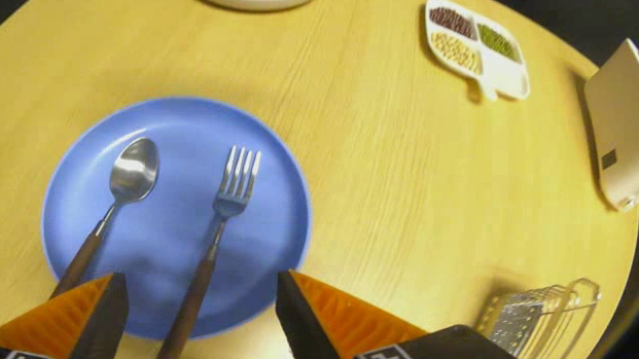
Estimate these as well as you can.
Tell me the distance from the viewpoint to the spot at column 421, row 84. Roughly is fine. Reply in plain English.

From where the picture was taken, the spot at column 421, row 84 is about 0.34 m away.

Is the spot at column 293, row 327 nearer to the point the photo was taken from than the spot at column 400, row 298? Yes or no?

Yes

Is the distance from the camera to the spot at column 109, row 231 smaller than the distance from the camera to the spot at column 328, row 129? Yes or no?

Yes

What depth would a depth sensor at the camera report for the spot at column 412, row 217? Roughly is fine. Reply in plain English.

The spot at column 412, row 217 has a depth from the camera of 0.28 m.

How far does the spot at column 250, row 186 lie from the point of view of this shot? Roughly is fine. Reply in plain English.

Judging by eye, the spot at column 250, row 186 is 0.25 m from the camera.

